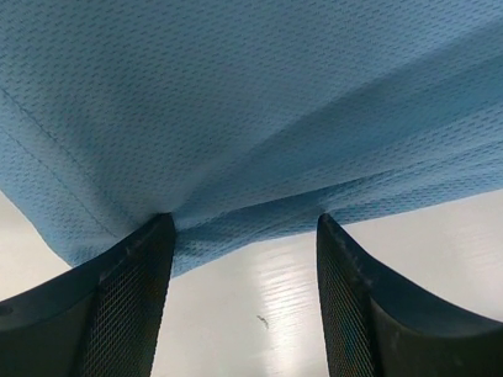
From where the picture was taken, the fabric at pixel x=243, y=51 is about 10.7 cm away.
